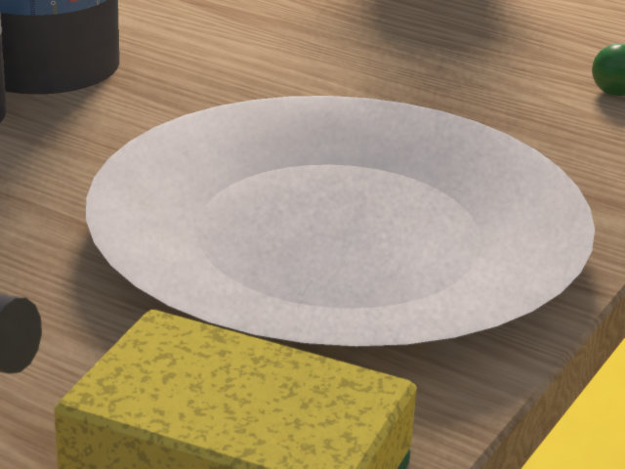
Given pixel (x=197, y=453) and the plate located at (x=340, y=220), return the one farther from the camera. the plate located at (x=340, y=220)
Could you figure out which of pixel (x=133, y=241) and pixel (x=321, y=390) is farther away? pixel (x=133, y=241)
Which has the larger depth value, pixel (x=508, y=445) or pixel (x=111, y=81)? pixel (x=111, y=81)
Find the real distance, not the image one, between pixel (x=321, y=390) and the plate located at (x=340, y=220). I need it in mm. 159 millimetres
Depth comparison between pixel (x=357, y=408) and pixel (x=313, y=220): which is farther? pixel (x=313, y=220)
